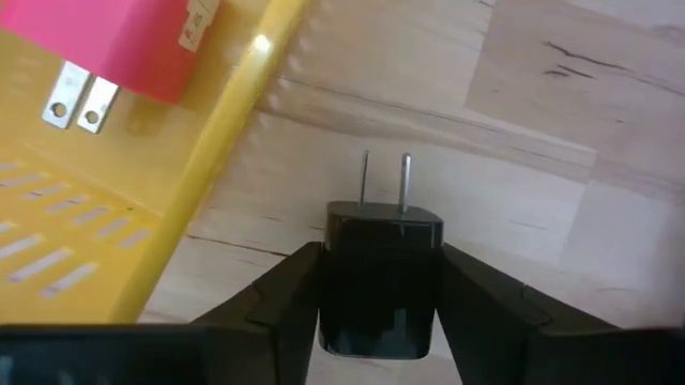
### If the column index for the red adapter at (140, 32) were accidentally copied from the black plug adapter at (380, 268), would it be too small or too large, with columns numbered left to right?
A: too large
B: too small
A

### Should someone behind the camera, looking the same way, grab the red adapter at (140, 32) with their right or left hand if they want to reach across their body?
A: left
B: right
B

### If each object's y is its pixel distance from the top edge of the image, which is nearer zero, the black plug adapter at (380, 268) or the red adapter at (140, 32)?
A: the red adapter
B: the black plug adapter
A

